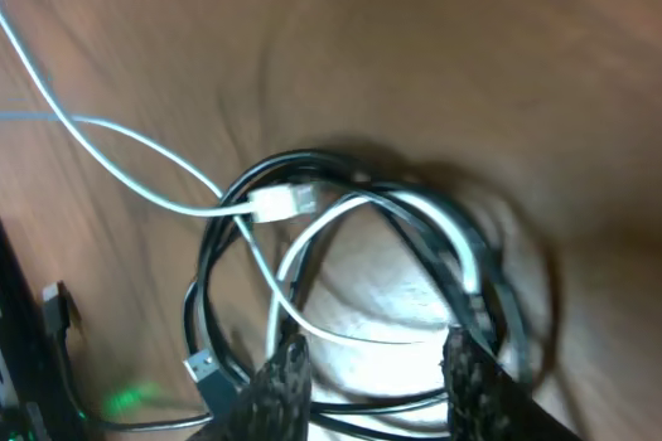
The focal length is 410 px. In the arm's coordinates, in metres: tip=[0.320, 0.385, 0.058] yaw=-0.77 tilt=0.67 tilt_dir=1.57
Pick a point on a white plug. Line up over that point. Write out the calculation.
White plug: at (283, 199)
Spot straight below the gripper: (450, 326)
Offset right in the image: about -0.068 m
Offset up in the image: about 0.048 m
Image right, in the arm's axes = (cos(yaw), sin(yaw)) = (cos(-0.77), sin(-0.77)) = (0.718, -0.696)
Image up, in the arm's axes = (-sin(yaw), cos(yaw)) = (0.696, 0.718)
Move = offset right * image right + offset up * image up = -0.068 * (0.718, -0.696) + 0.048 * (0.696, 0.718) = (-0.015, 0.082) m
Goal = tip + move = (0.320, 0.385) + (-0.015, 0.082) = (0.305, 0.467) m
Length of the move = sqrt((-0.015)^2 + 0.082^2) = 0.083 m
Lined up before moving (within 0.02 m)? 0.083 >= 0.02, so no
